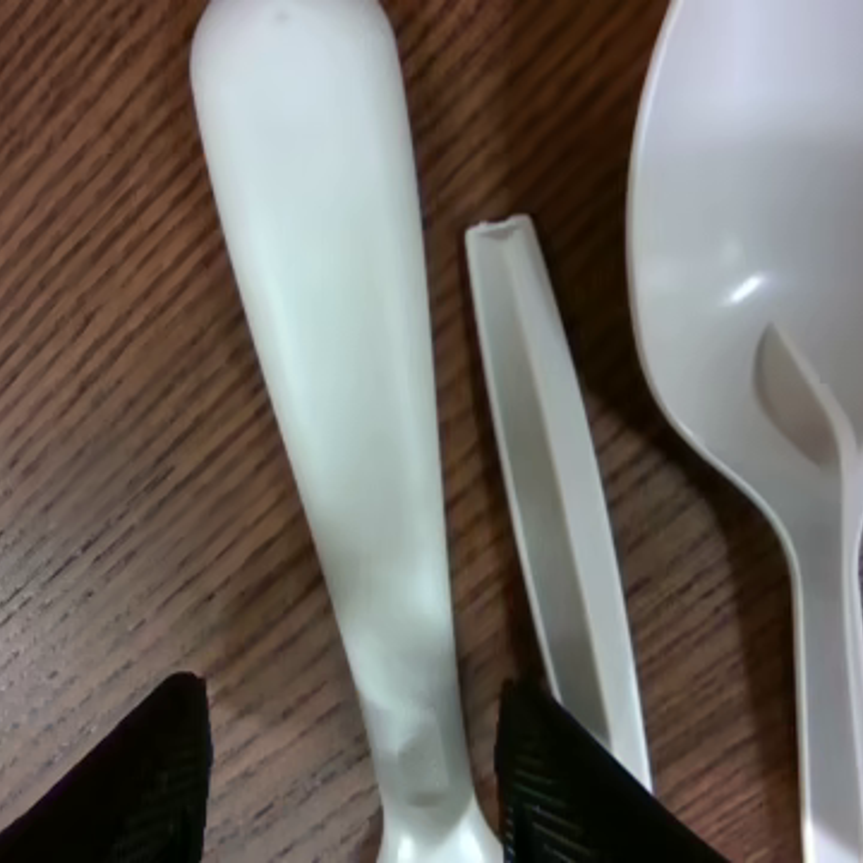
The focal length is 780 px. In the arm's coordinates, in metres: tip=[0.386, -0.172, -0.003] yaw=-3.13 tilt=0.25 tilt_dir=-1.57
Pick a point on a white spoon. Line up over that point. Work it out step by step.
White spoon: pixel (816, 202)
Going straight down, the gripper lands at: (351, 693)
Gap right in the picture ≈ 0.050 m
Gap up in the picture ≈ 0.060 m
Picture right, in the arm's axes = (cos(yaw), sin(yaw)) = (cos(-3.13), sin(-3.13)) = (-1.000, -0.012)
Picture up, in the arm's axes = (-sin(yaw), cos(yaw)) = (0.012, -1.000)
Move = gap right · picture right + gap up · picture up = 0.050 · (-1.000, -0.012) + 0.060 · (0.012, -1.000) = (-0.049, -0.061) m
New position = tip + move = (0.386, -0.172) + (-0.049, -0.061) = (0.337, -0.233) m
Distance to move = √((-0.049)² + (-0.061)²) = 0.078 m
Lined up before moving (within 0.02 m)? 0.078 ≥ 0.02, so no
